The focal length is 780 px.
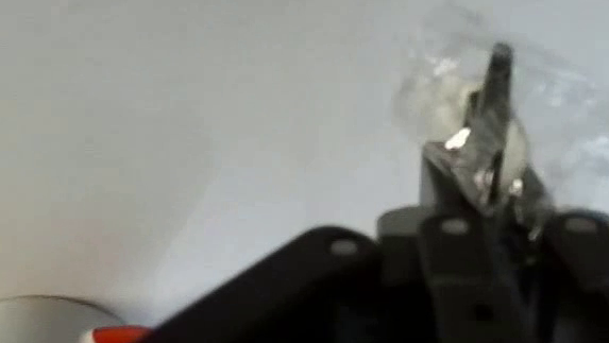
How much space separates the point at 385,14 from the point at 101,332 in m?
0.134

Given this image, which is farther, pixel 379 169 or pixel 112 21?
pixel 379 169

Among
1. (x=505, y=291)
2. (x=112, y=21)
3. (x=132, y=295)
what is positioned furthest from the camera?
(x=132, y=295)

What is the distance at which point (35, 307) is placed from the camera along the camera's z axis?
0.854 feet

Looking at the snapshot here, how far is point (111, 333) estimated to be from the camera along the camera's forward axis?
0.250 m

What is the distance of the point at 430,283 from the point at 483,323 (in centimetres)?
1.2

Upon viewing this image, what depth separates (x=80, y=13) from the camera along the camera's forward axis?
198 millimetres

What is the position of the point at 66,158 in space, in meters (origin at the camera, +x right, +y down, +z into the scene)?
(-0.069, -0.004, 0.228)

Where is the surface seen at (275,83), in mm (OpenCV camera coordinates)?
(-8, -25, 219)

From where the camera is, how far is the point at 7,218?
0.241 m

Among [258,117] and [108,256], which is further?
[108,256]

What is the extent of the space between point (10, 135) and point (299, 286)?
13.9cm

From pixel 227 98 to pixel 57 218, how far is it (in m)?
0.068

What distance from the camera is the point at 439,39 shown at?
0.694 ft

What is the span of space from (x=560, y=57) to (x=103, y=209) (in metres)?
0.145

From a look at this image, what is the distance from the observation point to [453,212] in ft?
0.434

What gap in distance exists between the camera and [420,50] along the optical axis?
0.215 m

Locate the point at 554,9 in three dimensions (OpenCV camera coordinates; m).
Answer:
(0.070, -0.045, 0.213)

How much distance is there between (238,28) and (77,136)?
0.189ft

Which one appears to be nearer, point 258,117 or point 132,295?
point 258,117

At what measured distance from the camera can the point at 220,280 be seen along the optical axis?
270mm

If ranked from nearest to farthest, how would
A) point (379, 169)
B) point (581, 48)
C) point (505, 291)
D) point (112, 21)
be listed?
point (505, 291), point (112, 21), point (581, 48), point (379, 169)

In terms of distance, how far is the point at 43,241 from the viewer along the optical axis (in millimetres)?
249
